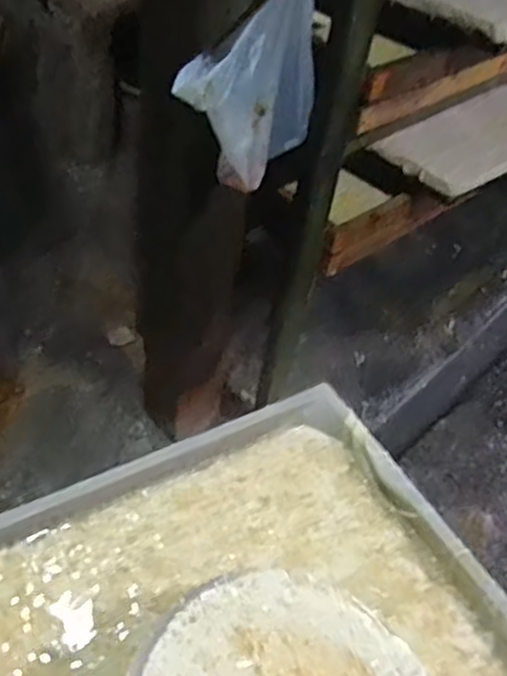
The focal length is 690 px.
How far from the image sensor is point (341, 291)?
206.2 cm

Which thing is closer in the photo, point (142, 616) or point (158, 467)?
point (142, 616)

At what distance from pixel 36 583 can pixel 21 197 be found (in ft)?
5.221

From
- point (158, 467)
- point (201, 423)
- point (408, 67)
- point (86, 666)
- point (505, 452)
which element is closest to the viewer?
point (86, 666)

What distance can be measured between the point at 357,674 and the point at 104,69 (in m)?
2.324

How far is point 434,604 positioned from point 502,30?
3.163 feet

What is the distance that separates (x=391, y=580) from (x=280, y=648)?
0.177 meters

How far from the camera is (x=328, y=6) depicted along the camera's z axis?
105.8 cm

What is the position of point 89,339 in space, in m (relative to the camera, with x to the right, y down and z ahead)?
(-0.494, 0.005, 2.067)

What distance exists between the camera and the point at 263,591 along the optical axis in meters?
0.611

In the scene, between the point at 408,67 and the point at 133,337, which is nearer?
the point at 408,67

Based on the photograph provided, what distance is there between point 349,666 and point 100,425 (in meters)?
1.279

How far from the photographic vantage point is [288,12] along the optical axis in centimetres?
102.4

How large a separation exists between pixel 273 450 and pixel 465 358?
1.530m

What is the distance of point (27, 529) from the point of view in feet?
2.380

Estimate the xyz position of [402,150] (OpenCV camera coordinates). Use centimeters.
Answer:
(35.2, -44.4, 162.8)

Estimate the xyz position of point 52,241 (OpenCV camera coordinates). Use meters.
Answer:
(-0.619, -0.297, 2.101)

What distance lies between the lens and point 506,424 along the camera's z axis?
1.954 meters

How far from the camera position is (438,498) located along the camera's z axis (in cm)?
177.7

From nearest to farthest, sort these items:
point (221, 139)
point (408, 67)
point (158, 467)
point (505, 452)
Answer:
1. point (158, 467)
2. point (221, 139)
3. point (408, 67)
4. point (505, 452)

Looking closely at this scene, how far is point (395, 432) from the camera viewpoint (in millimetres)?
1921

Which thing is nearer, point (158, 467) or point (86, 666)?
point (86, 666)

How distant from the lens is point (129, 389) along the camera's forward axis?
190.1cm
